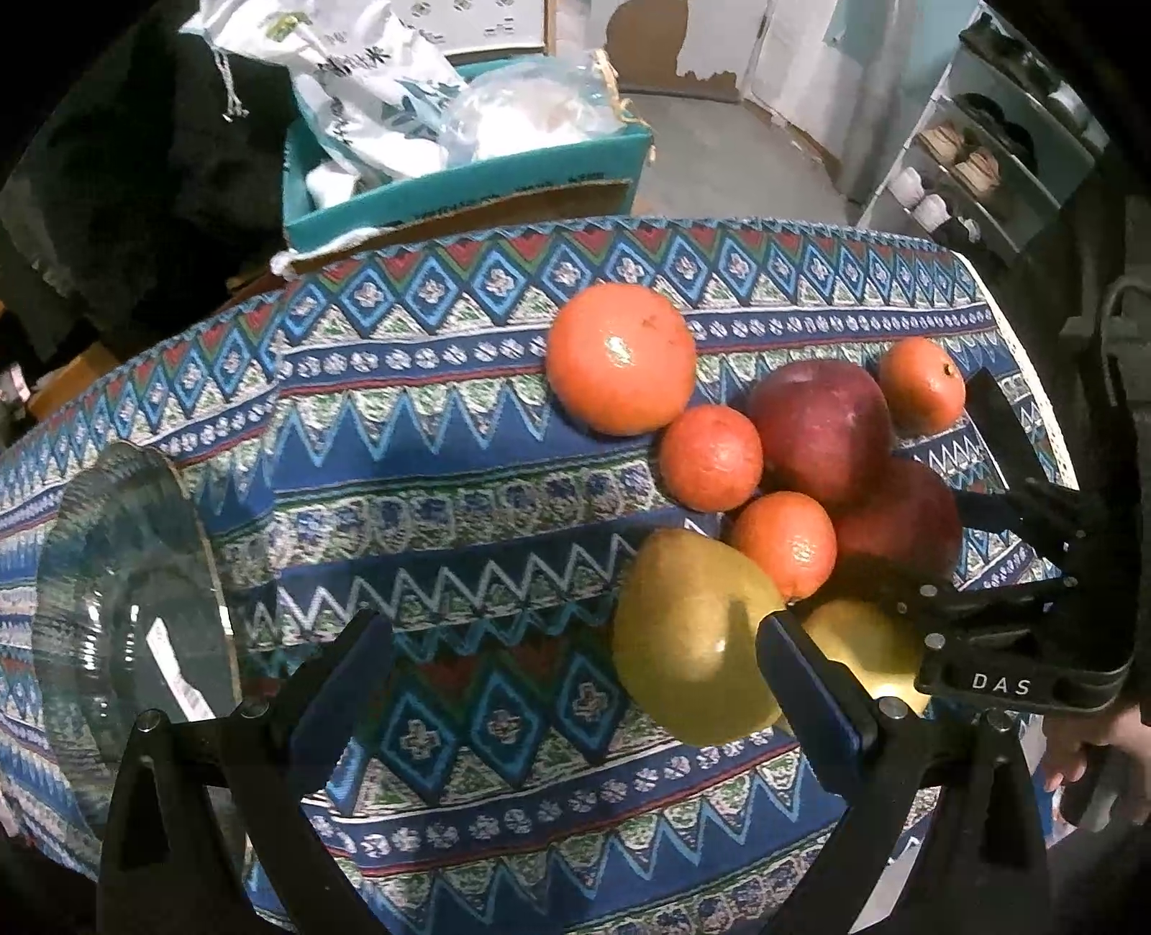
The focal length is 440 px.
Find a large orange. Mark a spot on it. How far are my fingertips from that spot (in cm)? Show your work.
Where the fingertips would meet: at (571, 600), depth ~ 13.1 cm
Large orange: at (621, 349), depth ~ 15.8 cm
Ahead = object depth - fingertip depth = 15.8 - 13.1 = 2.7 cm
Right of the fingertips ~ 1.8 cm
Down from the fingertips ~ -8.5 cm
Straight-line distance = sqrt(ahead**2 + right**2 + down**2) = sqrt(2.7**2 + 1.8**2 + (-8.5)**2) = 9.1 cm
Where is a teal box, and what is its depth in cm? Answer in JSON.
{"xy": [617, 157], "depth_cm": 33.4}
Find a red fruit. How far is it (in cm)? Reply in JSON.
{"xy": [821, 417], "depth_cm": 15.5}
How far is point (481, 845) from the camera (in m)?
0.12
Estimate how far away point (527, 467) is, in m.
0.19
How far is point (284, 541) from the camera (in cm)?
14.9
